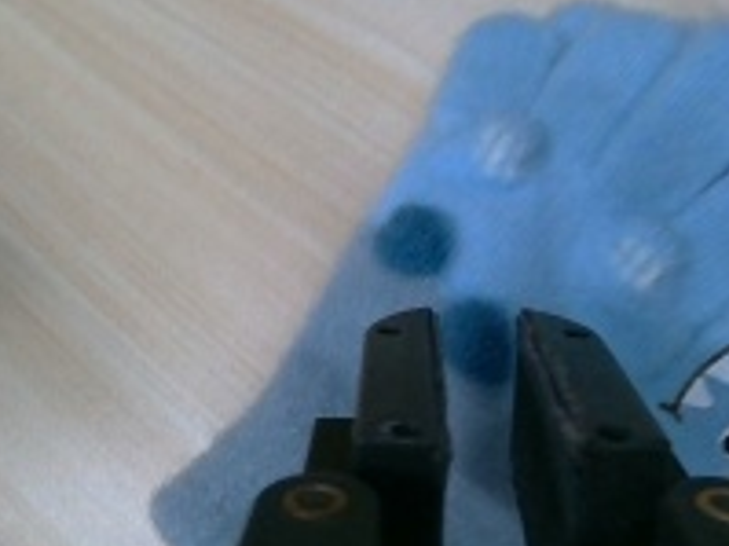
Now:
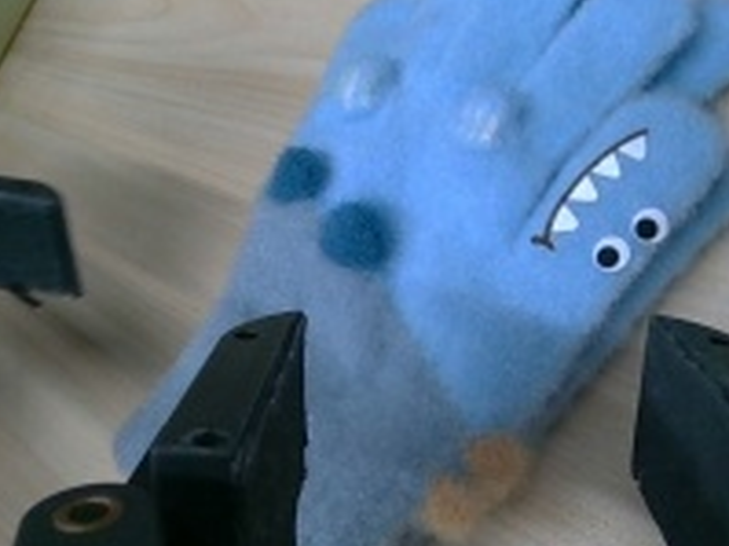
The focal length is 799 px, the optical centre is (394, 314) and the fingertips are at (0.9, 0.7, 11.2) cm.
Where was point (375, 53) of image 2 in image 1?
[517, 106]
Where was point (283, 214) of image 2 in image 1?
[399, 285]
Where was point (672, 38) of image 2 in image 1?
out of view
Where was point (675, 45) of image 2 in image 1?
out of view
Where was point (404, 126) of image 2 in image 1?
[550, 220]
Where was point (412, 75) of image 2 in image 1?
[563, 158]
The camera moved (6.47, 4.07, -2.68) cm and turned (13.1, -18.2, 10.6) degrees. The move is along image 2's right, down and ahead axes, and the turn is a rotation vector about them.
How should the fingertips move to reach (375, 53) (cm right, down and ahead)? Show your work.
Match in image 1: (517, 106)
Lens distortion: small
Without the rotation = (517, 106) rotated by (-13.1, 18.2, -10.6) degrees = (762, 238)
Parallax in x = 762 - 375 = 387 px
Pixels from centre = 762 - 394 = 368 px
Depth = (focal length * move right - pixels from centre * move ahead) / parallax = (799 * 6.47 - 368 * (-2.68)) / 387 = (5169.53 - (-986.24)) / 387 = 6155.77 / 387 = 15.9 cm
Right of the camera = (x - centre x) * depth / focal length = (375 - 394) * 15.9 / 799 = -0.4 cm
Down from the camera = (y - centre y) * depth / focal length = (53 - 314) * 15.9 / 799 = -5.2 cm
From the fingertips = (right, down, depth) - fingertips = (-0.4, -5.2, 15.9) - (0.9, 0.7, 11.2) = (-1.3, -5.9, 4.7) cm
Would the fingertips close on that exact spot? no
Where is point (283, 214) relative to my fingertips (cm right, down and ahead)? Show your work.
Match in image 1: (399, 285)
Lens distortion: small
Without the rotation = (399, 285) rotated by (-13.1, 18.2, -10.6) degrees = (676, 448)
Parallax in x = 676 - 283 = 393 px
Pixels from centre = 676 - 394 = 282 px
Depth = (focal length * move right - pixels from centre * move ahead) / parallax = (799 * 6.47 - 282 * (-2.68)) / 393 = (5169.53 - (-755.76)) / 393 = 5925.29 / 393 = 15.1 cm
Right of the camera = (x - centre x) * depth / focal length = (283 - 394) * 15.1 / 799 = -2.1 cm
Down from the camera = (y - centre y) * depth / focal length = (214 - 314) * 15.1 / 799 = -1.9 cm
From the fingertips = (right, down, depth) - fingertips = (-2.1, -1.9, 15.1) - (0.9, 0.7, 11.2) = (-3.0, -2.6, 3.9) cm
Would the fingertips close on that exact spot? no
